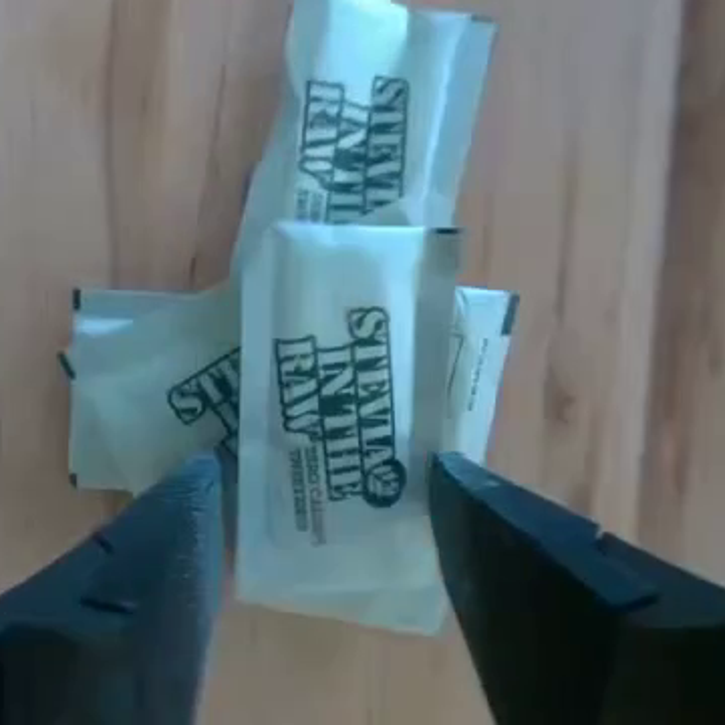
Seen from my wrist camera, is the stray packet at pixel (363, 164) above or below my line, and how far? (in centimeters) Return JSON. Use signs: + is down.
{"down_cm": -4.9}
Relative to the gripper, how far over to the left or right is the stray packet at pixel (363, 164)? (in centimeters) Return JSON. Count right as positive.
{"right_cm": 0.4}
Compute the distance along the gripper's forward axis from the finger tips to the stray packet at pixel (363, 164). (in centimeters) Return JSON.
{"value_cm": 0.6}
